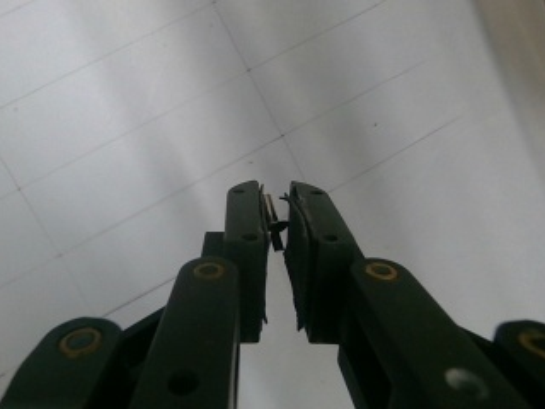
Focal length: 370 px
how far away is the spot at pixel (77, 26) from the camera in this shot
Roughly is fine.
Somewhere near 14 centimeters.
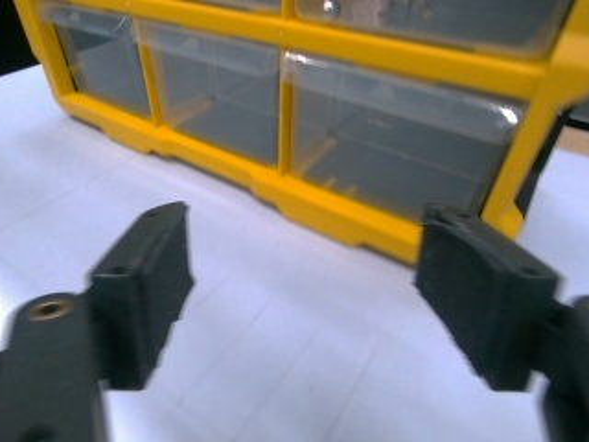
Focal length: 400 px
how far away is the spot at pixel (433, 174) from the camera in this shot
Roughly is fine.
Somewhere near 21 centimeters.
